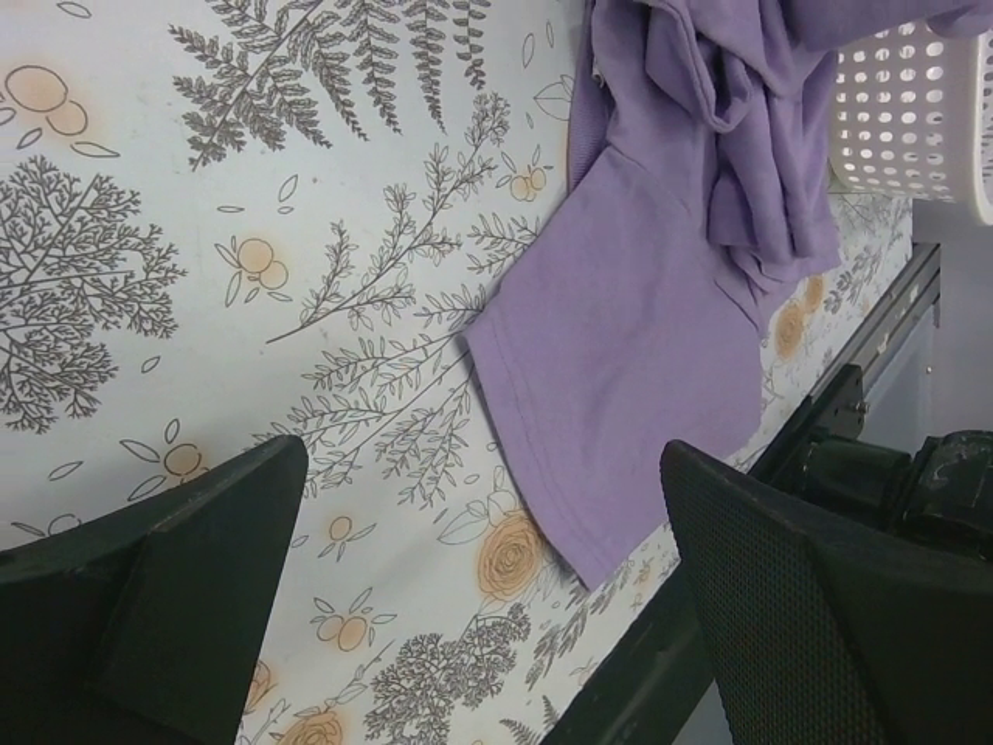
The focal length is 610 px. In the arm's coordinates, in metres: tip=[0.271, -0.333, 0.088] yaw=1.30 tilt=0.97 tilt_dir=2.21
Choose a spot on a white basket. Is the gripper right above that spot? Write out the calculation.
White basket: pixel (911, 123)
Where the gripper would land: (343, 407)
Error right in the image ≈ 0.310 m
Error up in the image ≈ 0.128 m
Image right, in the arm's axes = (cos(yaw), sin(yaw)) = (cos(1.30), sin(1.30)) = (0.267, 0.964)
Image up, in the arm's axes = (-sin(yaw), cos(yaw)) = (-0.964, 0.267)
Move = error right × image right + error up × image up = 0.310 × (0.267, 0.964) + 0.128 × (-0.964, 0.267) = (-0.041, 0.333) m
Goal = tip + move = (0.271, -0.333) + (-0.041, 0.333) = (0.230, 0.000) m
Distance to move = √((-0.041)² + 0.333²) = 0.336 m
Lined up (within 0.02 m)? 0.336 ≥ 0.02, so no
